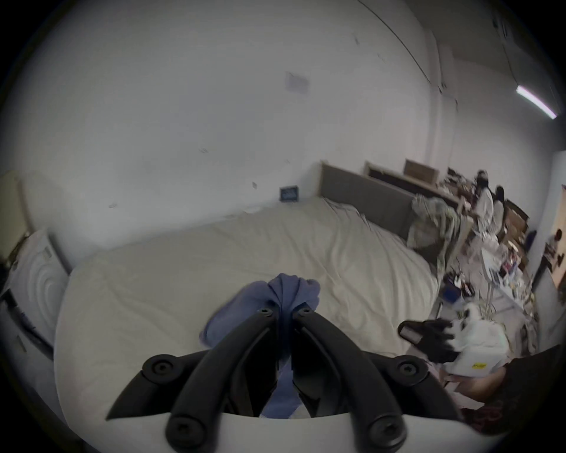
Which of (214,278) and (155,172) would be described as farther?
(155,172)

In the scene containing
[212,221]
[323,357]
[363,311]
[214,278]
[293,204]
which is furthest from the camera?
[293,204]

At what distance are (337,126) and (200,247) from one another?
1.464 metres

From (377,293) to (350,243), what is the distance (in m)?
0.328

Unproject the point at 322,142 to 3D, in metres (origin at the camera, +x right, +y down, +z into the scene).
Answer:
(0.334, -0.731, 1.313)

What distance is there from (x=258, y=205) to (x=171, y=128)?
2.683 ft

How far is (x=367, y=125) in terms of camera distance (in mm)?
1495

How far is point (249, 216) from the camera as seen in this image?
1.104 m

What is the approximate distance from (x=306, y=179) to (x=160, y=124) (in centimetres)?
117.4

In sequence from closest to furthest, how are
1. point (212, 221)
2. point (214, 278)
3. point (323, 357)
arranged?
point (323, 357) → point (214, 278) → point (212, 221)

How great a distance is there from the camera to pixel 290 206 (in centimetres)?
126.0

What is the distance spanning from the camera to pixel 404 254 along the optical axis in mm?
757

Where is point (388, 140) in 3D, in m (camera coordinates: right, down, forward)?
(1.458, -1.193, 1.828)

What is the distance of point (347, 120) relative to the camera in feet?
4.355

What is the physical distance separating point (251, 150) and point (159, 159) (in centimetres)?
59.5

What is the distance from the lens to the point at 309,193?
1507 millimetres

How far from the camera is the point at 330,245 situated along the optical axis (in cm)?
84.1

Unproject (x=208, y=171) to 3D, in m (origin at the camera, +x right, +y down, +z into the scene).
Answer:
(-0.472, -0.351, 0.958)

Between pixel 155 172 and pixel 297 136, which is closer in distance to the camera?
pixel 155 172

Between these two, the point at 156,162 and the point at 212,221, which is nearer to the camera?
the point at 156,162

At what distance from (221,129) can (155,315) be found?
1.018m

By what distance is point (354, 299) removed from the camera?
1.883 ft

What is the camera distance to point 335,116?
125.0 cm
